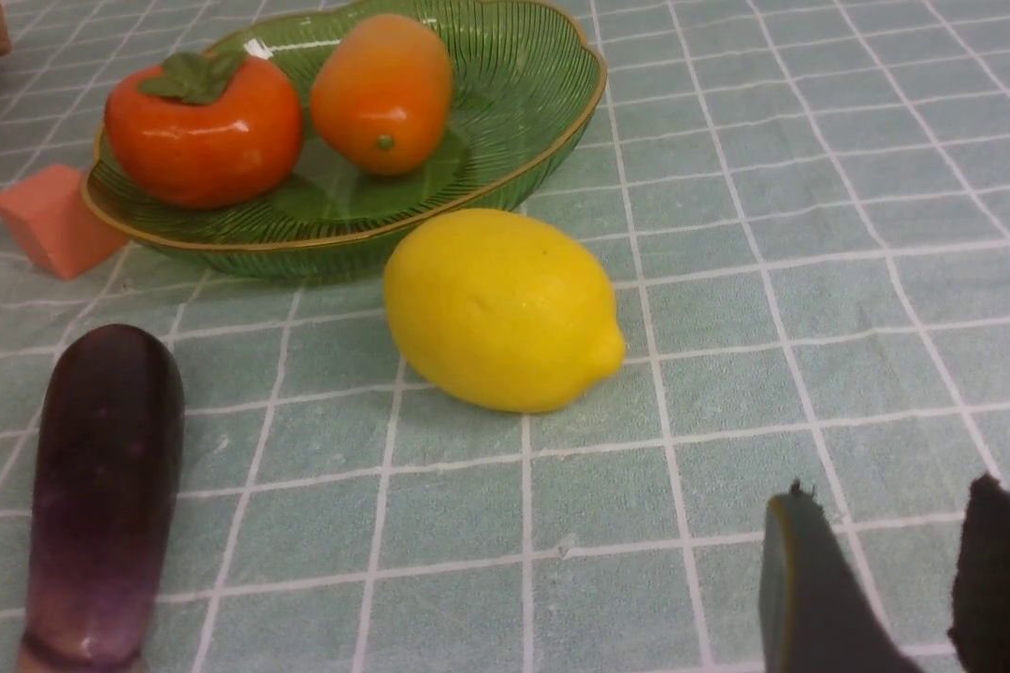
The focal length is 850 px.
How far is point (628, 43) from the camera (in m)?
0.510
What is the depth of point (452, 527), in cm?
27.2
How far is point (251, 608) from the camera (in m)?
0.261
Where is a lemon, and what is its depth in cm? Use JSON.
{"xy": [503, 308], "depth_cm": 26.1}
